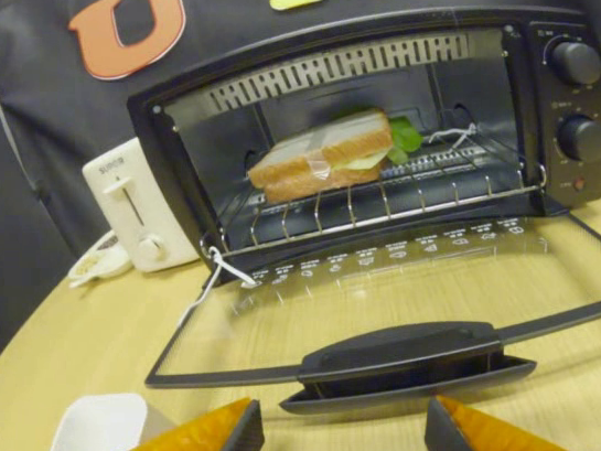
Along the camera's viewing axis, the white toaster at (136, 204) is thirty-three centimetres out.
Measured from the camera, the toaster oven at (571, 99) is seventeen centimetres away.
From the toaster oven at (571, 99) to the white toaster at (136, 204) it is thirty-seven centimetres.
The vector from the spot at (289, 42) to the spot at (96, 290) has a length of forty centimetres.
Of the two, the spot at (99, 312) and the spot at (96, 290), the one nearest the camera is the spot at (99, 312).
